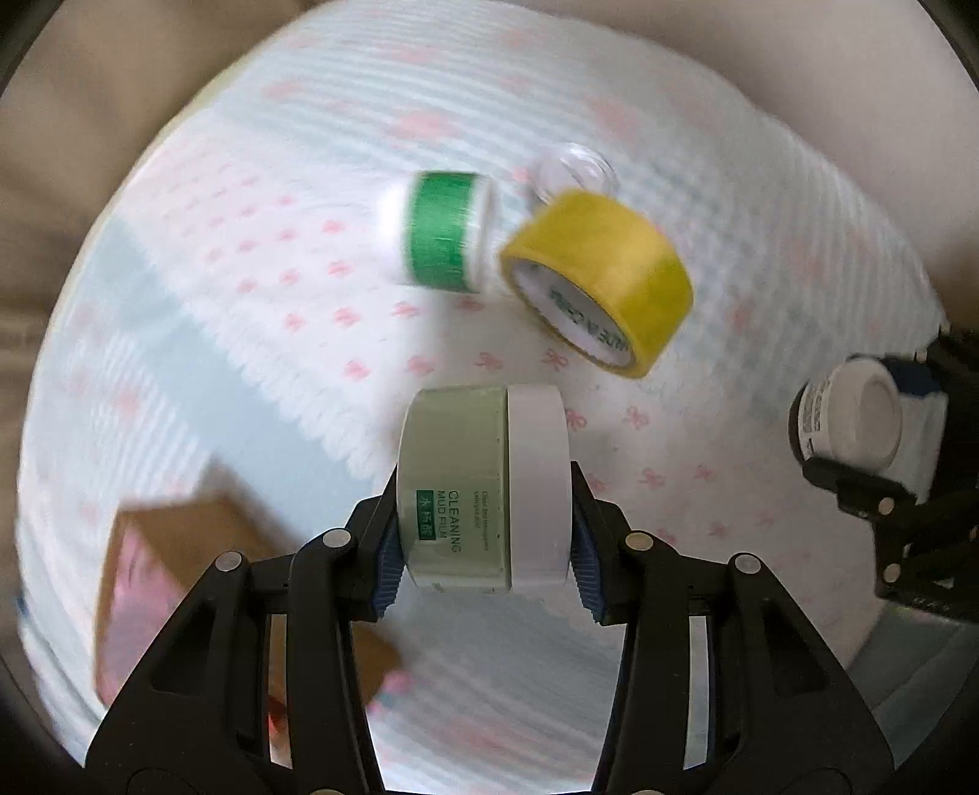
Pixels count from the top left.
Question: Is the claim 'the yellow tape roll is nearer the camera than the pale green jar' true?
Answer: no

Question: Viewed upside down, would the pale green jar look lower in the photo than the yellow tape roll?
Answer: no

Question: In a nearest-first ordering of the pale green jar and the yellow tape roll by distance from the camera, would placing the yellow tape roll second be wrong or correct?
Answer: correct

